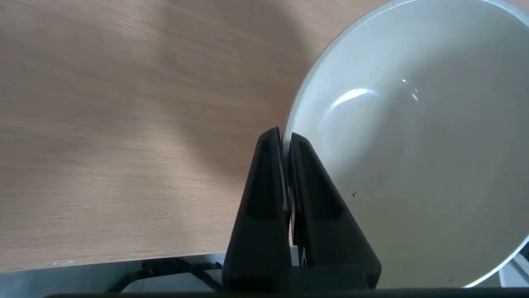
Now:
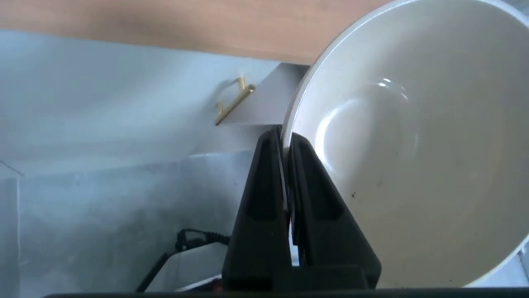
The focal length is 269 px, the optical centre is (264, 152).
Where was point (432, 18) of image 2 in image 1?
out of view
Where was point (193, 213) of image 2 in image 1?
hidden
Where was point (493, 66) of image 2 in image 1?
out of view
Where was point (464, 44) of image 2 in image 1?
out of view
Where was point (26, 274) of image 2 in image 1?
out of view
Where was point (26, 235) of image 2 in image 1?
out of view
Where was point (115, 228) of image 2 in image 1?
hidden
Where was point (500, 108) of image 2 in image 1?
out of view
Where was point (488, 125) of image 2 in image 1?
out of view
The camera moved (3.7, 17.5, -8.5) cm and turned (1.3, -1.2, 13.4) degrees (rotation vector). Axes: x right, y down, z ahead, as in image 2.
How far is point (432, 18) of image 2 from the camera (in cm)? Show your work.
Match in image 1: out of view, so can't triangulate
Depth by eye ≈ 11.8 cm
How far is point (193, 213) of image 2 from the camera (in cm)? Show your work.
Match in image 1: hidden, so can't triangulate
Depth by eye ≈ 95.4 cm
